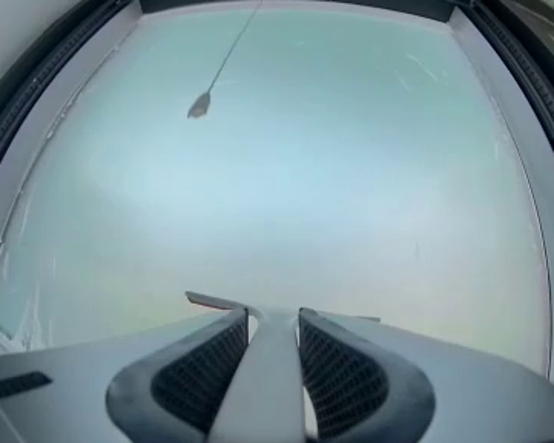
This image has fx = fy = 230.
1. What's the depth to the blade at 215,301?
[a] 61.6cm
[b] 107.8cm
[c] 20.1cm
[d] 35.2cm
[c]
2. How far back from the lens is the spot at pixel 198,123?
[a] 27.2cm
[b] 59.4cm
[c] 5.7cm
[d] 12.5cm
[a]
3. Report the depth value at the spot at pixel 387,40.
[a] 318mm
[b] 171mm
[a]
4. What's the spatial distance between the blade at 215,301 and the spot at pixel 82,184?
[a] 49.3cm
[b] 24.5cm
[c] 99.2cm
[b]
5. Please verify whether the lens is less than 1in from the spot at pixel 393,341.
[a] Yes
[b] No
[b]
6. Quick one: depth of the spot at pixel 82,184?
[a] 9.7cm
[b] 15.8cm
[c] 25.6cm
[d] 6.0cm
[c]
